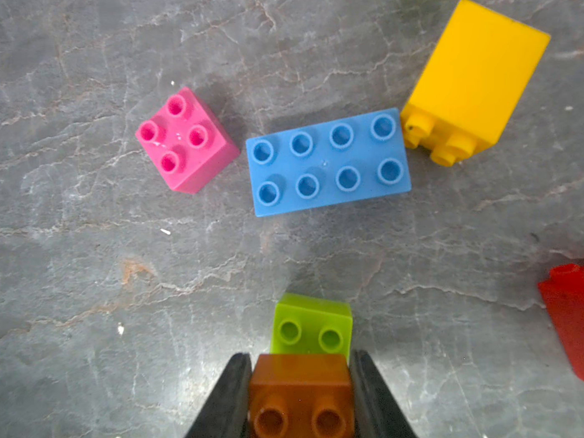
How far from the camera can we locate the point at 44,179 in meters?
0.16

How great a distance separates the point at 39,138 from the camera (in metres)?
0.16

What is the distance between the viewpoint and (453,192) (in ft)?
0.40

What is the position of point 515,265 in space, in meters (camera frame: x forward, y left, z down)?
(0.118, -0.096, 0.019)

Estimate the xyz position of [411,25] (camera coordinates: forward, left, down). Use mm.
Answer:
(125, -56, -84)

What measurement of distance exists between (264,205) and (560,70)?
139 mm

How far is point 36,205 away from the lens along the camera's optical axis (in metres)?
0.16

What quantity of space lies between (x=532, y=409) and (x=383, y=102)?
0.14 metres

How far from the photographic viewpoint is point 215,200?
0.14 metres

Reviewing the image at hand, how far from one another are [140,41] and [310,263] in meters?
0.14

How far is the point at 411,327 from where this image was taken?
12.5 centimetres

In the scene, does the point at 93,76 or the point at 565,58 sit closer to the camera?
the point at 565,58

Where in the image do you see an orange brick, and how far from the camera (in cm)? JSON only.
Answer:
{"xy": [301, 404], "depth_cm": 8.2}

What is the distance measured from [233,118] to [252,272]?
0.236 feet

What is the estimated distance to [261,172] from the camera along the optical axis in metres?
0.12

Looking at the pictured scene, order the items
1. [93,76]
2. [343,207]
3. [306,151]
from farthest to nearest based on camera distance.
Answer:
[93,76], [343,207], [306,151]

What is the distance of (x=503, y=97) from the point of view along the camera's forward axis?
9.1 cm

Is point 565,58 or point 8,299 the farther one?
point 8,299
